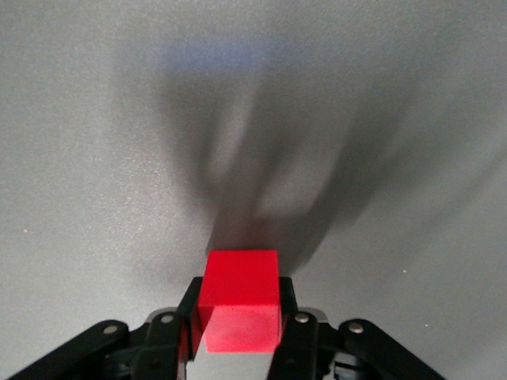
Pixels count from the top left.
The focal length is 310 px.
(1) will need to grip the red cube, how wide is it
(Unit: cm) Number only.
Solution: 3.4
